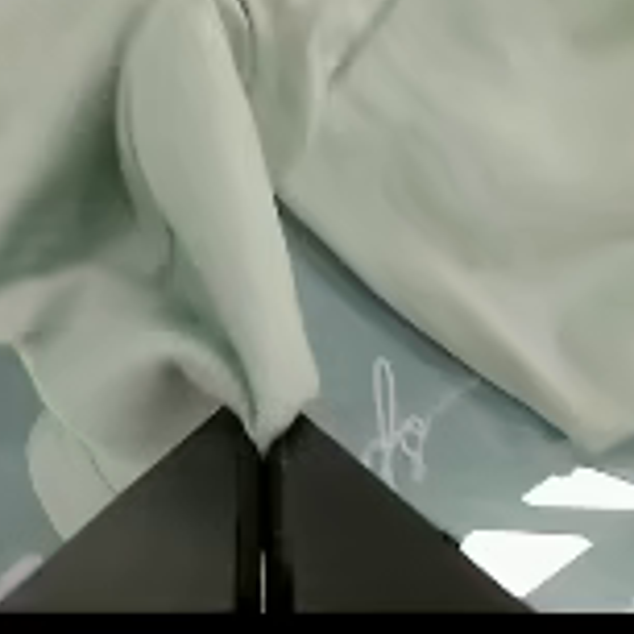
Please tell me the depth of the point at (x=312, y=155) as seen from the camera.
33.1 centimeters.

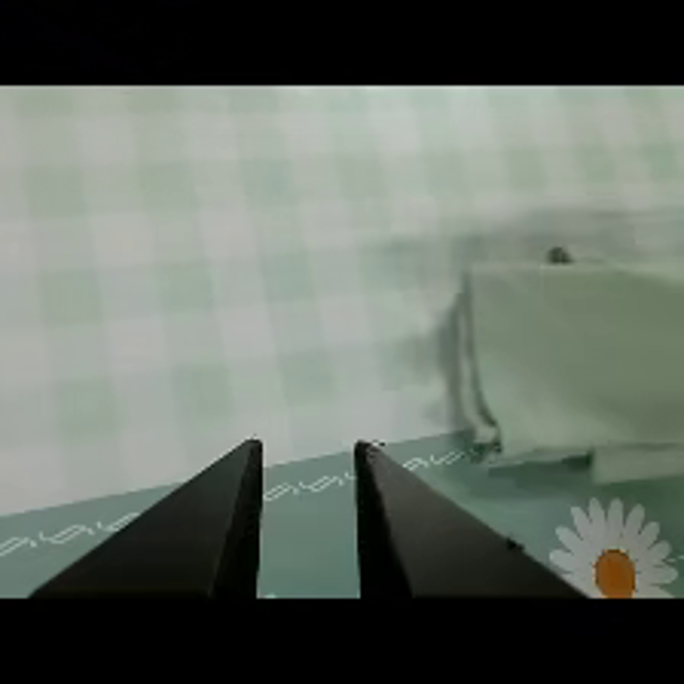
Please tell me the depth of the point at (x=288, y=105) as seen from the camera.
58.1 centimeters.

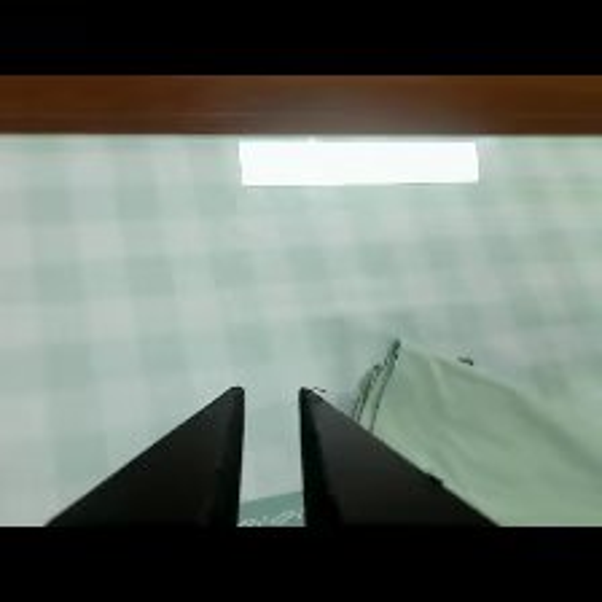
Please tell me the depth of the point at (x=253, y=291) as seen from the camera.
60.3 centimeters.

